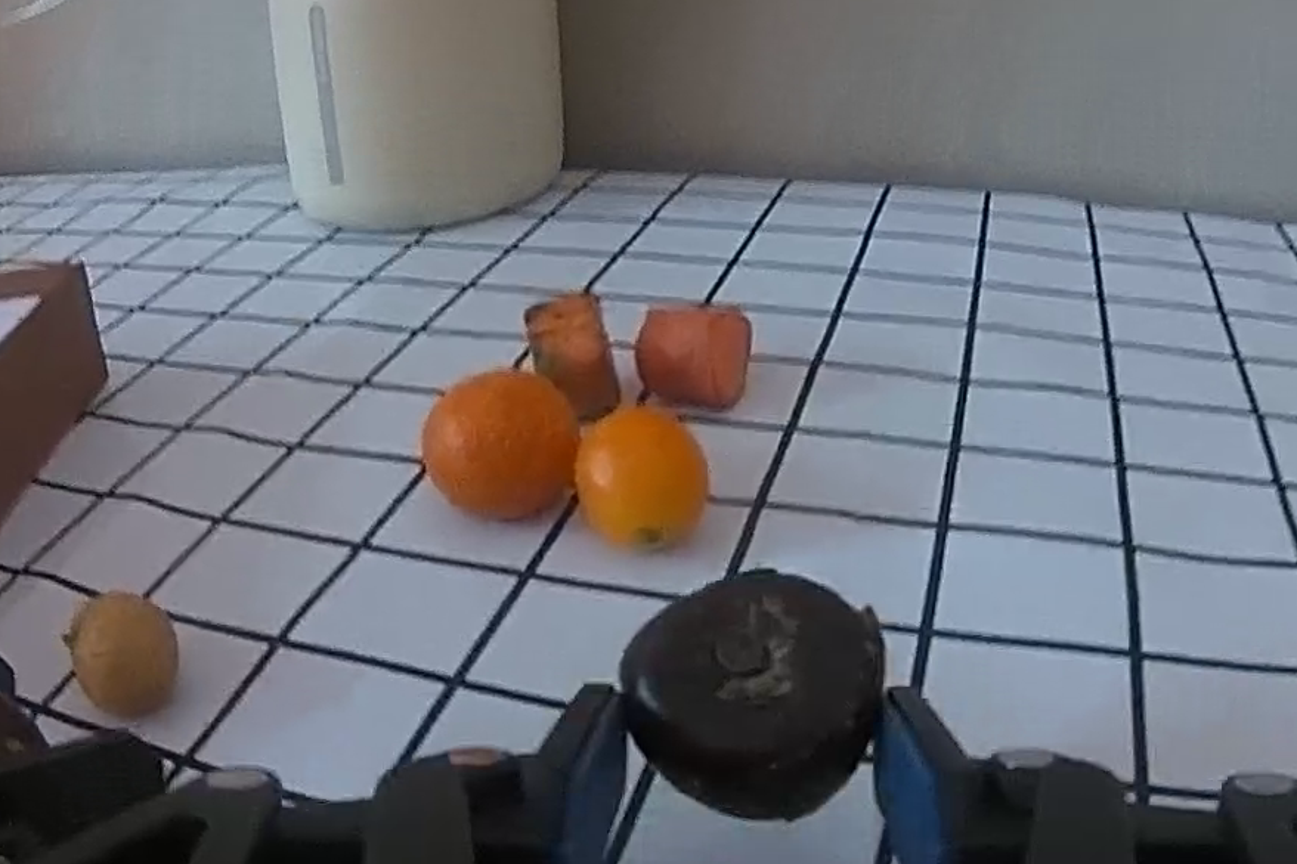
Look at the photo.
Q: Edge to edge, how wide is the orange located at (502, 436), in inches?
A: About 1.6in.
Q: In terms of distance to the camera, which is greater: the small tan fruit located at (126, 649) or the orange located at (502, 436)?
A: The orange.
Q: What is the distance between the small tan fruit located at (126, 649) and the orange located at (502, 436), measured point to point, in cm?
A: About 10.6cm.
